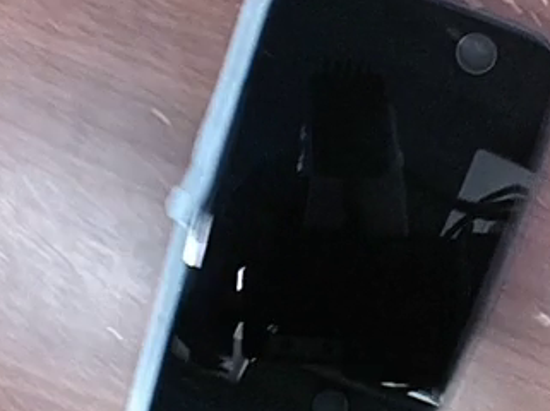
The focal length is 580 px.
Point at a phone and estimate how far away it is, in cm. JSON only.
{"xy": [348, 202], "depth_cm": 13.5}
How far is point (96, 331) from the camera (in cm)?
15.3
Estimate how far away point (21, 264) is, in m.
0.151
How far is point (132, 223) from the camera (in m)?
0.149
